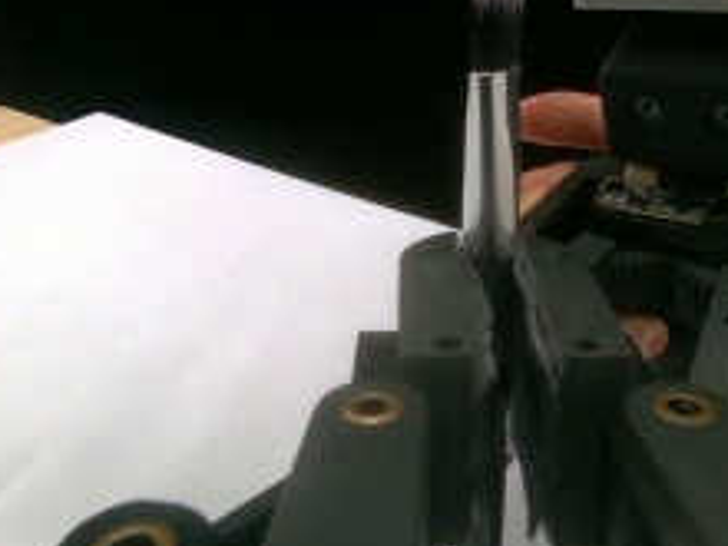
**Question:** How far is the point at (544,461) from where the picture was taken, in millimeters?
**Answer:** It's about 79 millimeters away.

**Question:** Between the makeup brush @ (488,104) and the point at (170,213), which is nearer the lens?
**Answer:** The makeup brush @ (488,104), it seems.

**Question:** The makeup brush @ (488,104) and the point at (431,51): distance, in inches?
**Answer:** It's about 40.8 inches.

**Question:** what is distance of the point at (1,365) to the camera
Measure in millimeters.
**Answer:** Its depth is about 299 millimeters.

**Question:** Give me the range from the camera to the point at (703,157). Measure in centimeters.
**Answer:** It's 17.6 centimeters away.

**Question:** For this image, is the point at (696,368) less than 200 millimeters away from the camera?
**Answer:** yep

